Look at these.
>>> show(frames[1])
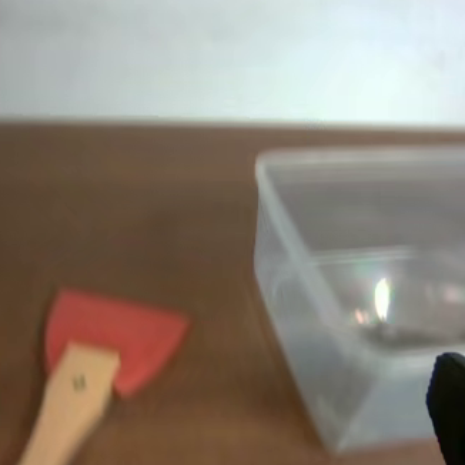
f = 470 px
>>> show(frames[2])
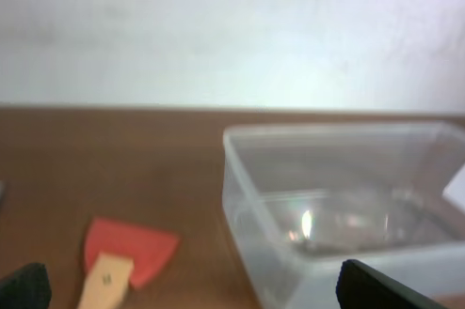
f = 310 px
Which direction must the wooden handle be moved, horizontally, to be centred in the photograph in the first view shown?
right

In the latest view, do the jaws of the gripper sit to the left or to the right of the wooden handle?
right

